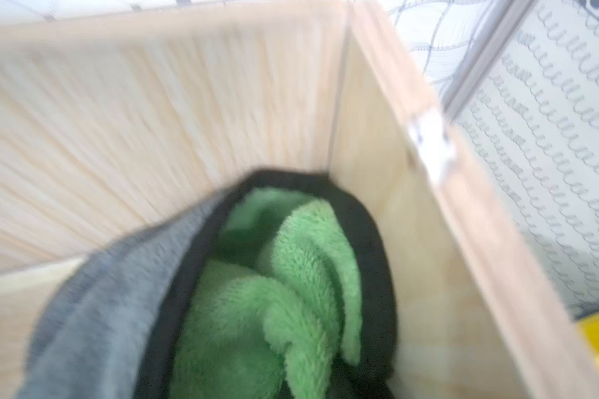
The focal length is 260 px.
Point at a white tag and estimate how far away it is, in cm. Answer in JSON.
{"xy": [437, 153], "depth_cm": 5.4}
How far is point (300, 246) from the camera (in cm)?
8.4
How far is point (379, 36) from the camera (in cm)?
6.6
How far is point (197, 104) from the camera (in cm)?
7.4
